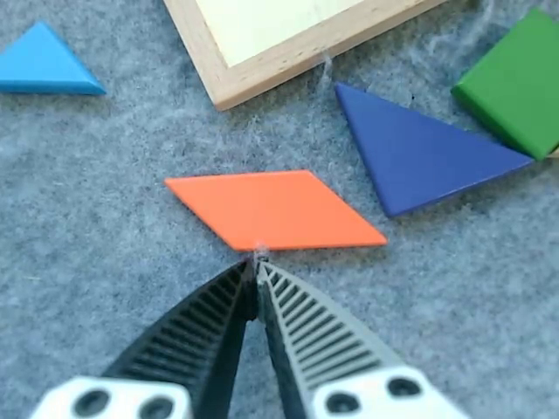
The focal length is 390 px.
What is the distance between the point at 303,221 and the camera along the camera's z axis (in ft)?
0.409

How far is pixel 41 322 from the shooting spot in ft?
0.461

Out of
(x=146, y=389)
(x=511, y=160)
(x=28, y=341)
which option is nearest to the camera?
(x=146, y=389)

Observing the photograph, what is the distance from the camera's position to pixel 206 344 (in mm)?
88

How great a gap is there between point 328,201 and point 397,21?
6.4 centimetres

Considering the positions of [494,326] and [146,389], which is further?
[494,326]

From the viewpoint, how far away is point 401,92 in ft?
0.438

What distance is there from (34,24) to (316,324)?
0.498 feet

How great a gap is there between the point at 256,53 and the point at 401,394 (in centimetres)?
10.7

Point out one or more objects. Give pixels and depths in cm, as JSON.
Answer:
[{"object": "orange parallelogram", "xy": [275, 210], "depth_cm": 12.6}, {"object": "dark blue triangle", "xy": [419, 148], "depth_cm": 12.3}, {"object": "green square", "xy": [515, 83], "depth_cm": 12.1}]

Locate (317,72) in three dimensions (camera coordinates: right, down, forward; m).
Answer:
(0.013, -0.047, 0.137)

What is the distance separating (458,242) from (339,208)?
1.60 inches

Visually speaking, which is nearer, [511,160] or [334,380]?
[334,380]

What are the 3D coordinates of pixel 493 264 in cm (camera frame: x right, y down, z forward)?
(6.8, 1.8, 12.7)

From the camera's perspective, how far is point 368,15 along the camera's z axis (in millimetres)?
127

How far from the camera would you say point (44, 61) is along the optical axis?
13.7cm

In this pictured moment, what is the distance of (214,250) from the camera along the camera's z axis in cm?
13.6

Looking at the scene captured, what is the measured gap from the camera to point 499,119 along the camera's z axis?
12.1 centimetres
